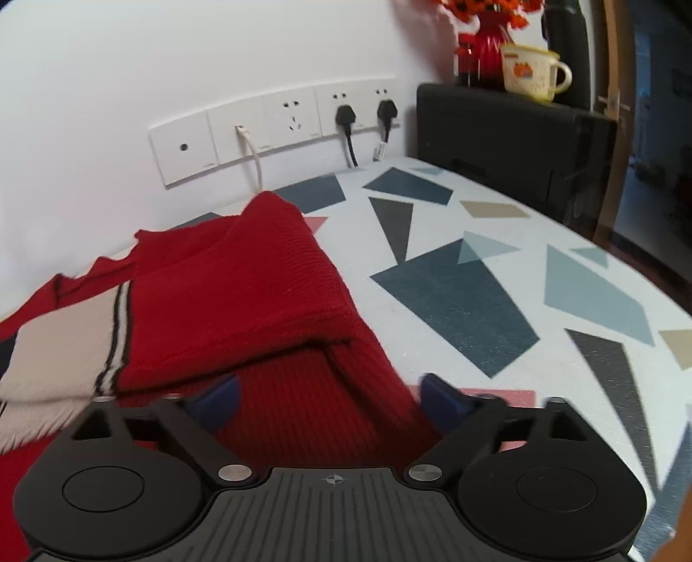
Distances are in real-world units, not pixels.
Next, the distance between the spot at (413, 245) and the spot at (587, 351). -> It comes to 198 millimetres.
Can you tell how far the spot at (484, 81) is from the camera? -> The camera is 407 millimetres from the spot at (484, 81).
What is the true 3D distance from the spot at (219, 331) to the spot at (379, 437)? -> Approximately 123 millimetres.
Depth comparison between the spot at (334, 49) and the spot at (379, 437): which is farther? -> I think the spot at (334, 49).
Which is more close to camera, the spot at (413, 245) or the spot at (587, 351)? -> The spot at (587, 351) is closer.
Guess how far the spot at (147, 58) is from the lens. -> The spot at (147, 58) sits about 289 millimetres away.
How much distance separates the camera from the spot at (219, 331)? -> I'd say 206 millimetres.
